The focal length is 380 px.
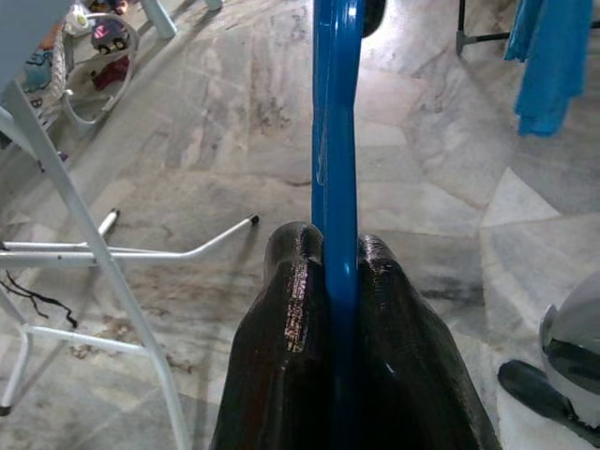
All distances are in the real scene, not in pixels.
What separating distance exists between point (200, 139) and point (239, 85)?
263 mm

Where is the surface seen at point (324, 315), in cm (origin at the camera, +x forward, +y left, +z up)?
(6.4, -0.3, -1.5)

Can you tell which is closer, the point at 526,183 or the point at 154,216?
the point at 526,183

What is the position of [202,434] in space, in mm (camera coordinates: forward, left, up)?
(803, 217, -445)

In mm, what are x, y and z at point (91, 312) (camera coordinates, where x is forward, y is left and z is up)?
(1030, 581, -240)

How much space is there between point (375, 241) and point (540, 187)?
99.0 cm

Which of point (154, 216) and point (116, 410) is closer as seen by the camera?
point (116, 410)

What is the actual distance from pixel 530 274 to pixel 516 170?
0.280m

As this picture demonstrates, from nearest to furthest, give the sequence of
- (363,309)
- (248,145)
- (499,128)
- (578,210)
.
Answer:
(363,309) < (578,210) < (499,128) < (248,145)

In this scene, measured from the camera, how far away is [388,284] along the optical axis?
2.69 inches

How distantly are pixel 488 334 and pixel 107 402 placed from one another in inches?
34.01

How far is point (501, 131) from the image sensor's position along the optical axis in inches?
39.82

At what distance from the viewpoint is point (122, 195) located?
124.1cm

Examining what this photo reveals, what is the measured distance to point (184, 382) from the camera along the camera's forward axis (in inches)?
34.31

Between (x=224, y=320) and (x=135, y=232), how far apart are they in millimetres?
441

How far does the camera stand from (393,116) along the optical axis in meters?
1.128

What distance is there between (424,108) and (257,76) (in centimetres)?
61.5

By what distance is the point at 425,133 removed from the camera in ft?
3.503

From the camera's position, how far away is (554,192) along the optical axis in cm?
89.1

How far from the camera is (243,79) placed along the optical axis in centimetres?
139.2

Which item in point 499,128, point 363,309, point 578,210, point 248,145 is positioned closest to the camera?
point 363,309

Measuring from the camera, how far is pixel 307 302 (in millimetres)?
63

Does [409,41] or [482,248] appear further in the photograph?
[409,41]
